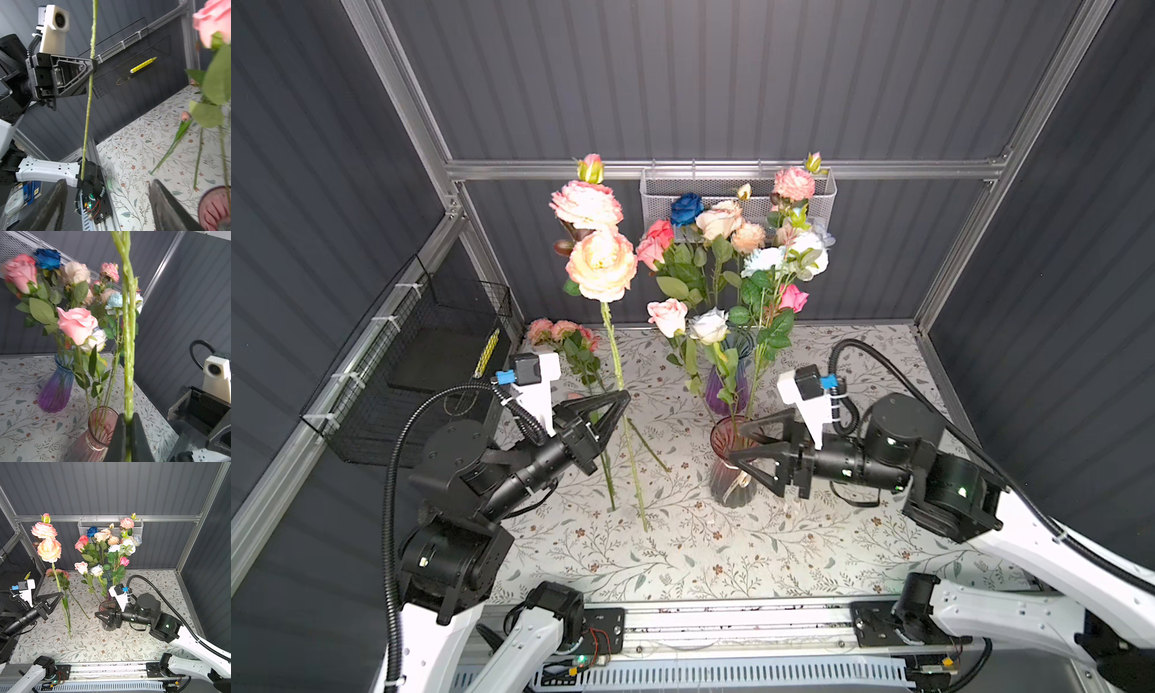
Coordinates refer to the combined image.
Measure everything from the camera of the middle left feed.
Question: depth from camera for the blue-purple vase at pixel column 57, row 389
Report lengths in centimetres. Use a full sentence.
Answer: The blue-purple vase at pixel column 57, row 389 has a depth from the camera of 46.9cm.

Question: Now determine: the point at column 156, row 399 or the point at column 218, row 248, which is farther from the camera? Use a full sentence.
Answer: Between the point at column 156, row 399 and the point at column 218, row 248, the one lying at greater depth is the point at column 156, row 399.

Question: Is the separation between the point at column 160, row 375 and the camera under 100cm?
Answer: yes

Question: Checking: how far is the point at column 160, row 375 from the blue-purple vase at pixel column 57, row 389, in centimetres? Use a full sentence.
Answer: From the point at column 160, row 375 to the blue-purple vase at pixel column 57, row 389 it is 64.5cm.

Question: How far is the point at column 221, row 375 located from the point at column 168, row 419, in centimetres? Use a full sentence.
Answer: The real-world distance between the point at column 221, row 375 and the point at column 168, row 419 is approximately 11.5cm.

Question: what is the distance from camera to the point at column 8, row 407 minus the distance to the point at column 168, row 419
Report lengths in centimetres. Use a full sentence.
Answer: The point at column 8, row 407 is more remote from the camera than the point at column 168, row 419 by 24.8cm.

